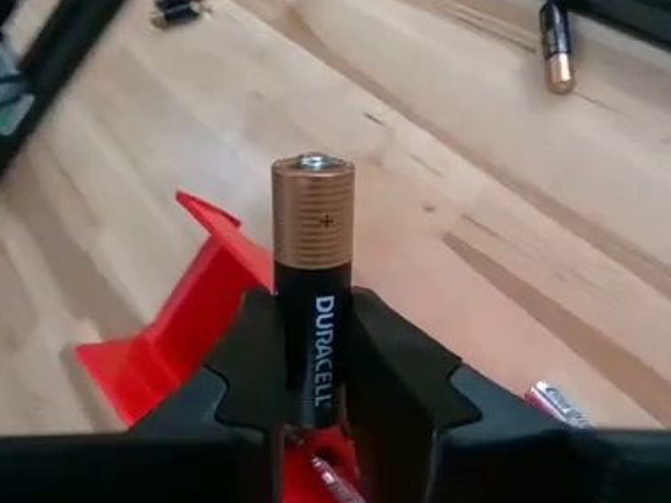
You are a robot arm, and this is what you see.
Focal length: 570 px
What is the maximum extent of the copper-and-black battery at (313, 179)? I'd say 0.047 metres.
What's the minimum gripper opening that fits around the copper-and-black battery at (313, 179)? That'd be about 0.013 metres.
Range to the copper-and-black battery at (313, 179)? Estimated at 0.092 metres.
